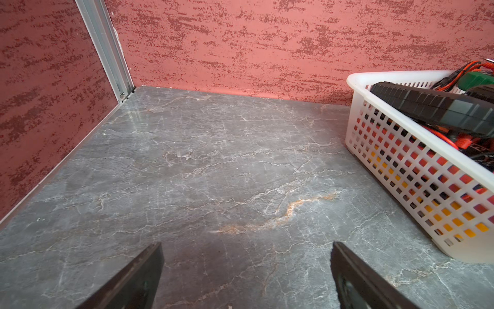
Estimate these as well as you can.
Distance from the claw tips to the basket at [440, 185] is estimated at 21.3 cm.
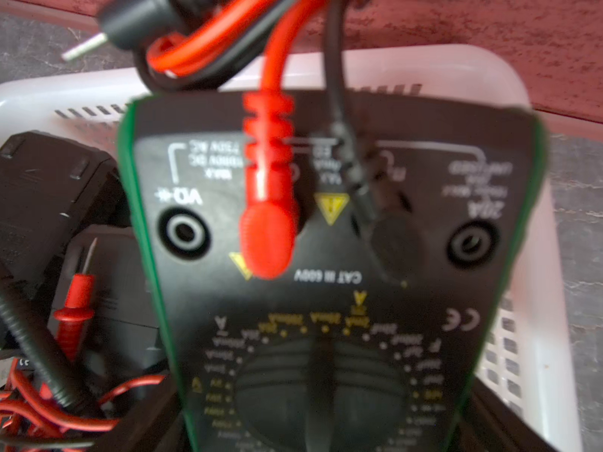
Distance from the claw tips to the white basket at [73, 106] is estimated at 21.8 cm.
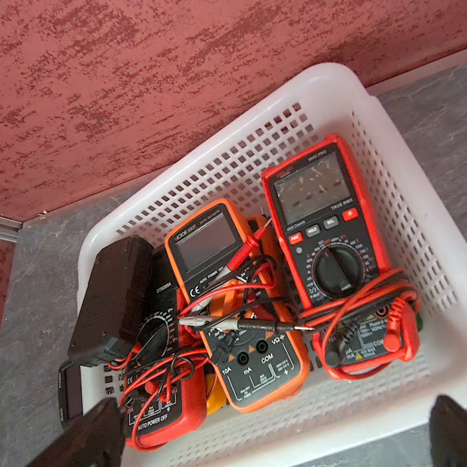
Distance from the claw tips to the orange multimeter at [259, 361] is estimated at 17.4 cm.
